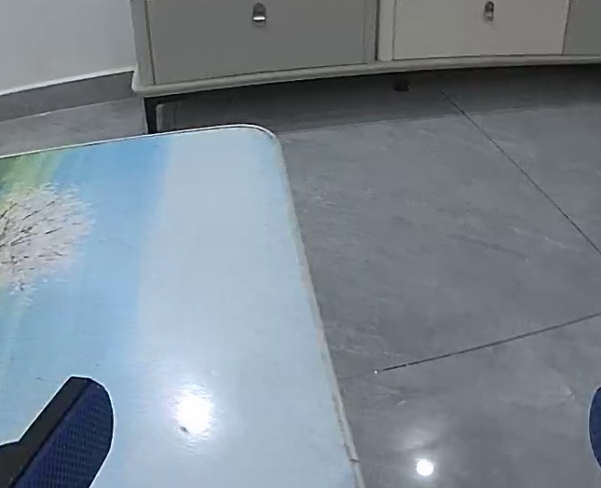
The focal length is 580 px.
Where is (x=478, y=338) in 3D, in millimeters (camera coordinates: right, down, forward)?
(282, 153, 875)

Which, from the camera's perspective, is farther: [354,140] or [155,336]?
[354,140]

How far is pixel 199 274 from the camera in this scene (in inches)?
12.40

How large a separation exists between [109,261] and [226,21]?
112.7cm

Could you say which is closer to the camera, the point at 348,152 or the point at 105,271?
the point at 105,271

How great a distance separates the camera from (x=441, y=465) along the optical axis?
700mm

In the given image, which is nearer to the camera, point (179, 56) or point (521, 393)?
point (521, 393)

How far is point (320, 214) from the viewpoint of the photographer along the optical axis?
45.61 inches

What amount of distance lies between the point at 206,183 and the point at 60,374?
17.5 centimetres

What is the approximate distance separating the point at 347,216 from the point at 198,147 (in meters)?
0.743

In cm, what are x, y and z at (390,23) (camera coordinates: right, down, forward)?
(23.1, -57.8, 141.0)

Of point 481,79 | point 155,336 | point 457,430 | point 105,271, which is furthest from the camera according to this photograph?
point 481,79

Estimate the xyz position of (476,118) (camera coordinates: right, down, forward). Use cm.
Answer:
(48.2, -34.4, 149.4)

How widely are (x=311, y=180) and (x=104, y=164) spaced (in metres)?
0.865

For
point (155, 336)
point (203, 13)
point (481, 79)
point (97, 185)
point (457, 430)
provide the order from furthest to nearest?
point (481, 79)
point (203, 13)
point (457, 430)
point (97, 185)
point (155, 336)

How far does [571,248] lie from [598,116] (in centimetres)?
71.3

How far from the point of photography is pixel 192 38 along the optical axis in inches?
51.93

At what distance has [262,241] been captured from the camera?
33.5 cm

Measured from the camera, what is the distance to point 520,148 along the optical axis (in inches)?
53.75

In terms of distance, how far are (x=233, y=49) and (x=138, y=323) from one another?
1196 mm

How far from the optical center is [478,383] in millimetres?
804

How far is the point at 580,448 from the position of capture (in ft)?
2.283

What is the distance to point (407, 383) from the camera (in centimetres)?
81.3
